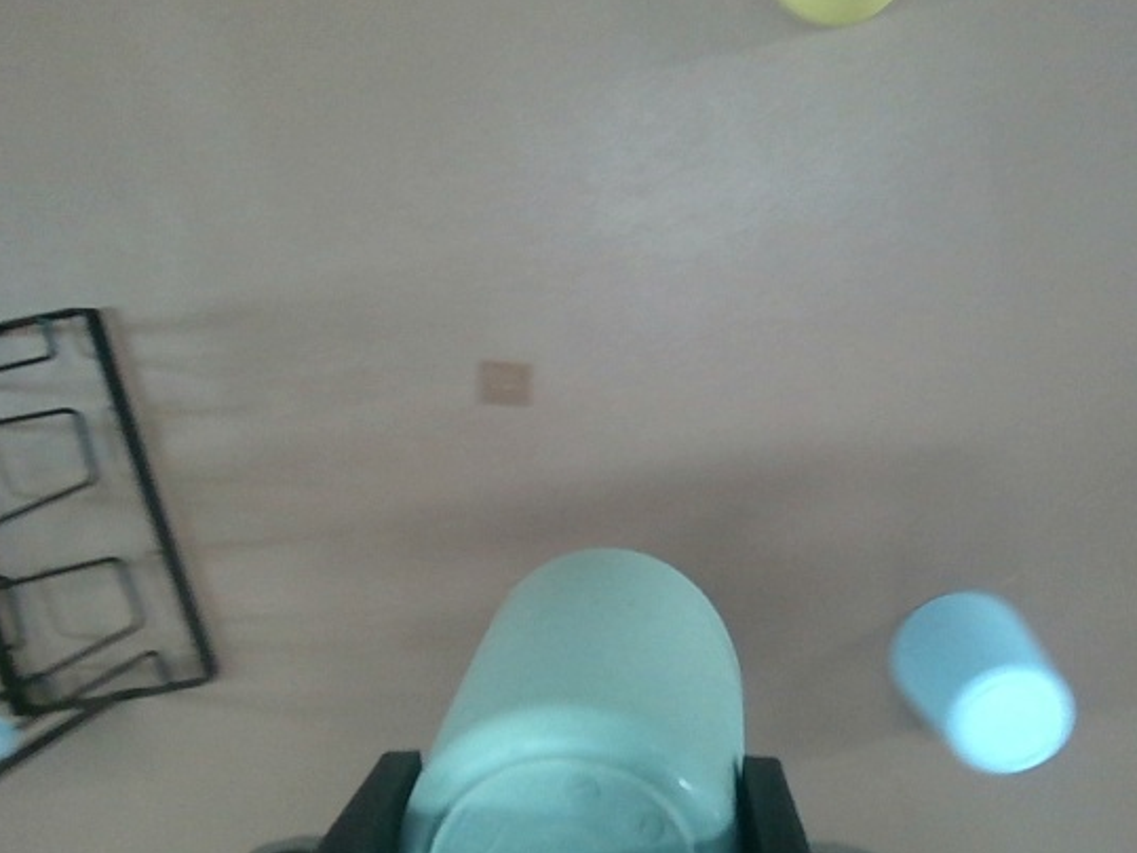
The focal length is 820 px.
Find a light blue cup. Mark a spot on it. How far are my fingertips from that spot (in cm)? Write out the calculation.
Where the fingertips would meet: pixel (586, 794), depth ≈ 16.4 cm
Light blue cup: pixel (572, 837), depth ≈ 12.7 cm
Ahead = object depth − fingertip depth = 12.7 − 16.4 = -3.7 cm
Right of the fingertips ≈ 0.0 cm
Down from the fingertips ≈ -0.7 cm
Total distance = √(ahead² + right² + down²) = √((-3.7)² + 0.0² + (-0.7)²) = 3.8 cm
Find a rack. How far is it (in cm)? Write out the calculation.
Position in the image: (83, 621)
Edges: (88, 309), (88, 721)
Apparent size = 721 − 309 = 412 px
Actual size ≈ 25.4 cm
Distance = focal length × actual size / apparent size = 820 × 25.4 / 412 = 50.6 cm
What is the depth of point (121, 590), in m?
0.49
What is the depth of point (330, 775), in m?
0.51
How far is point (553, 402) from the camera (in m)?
0.45
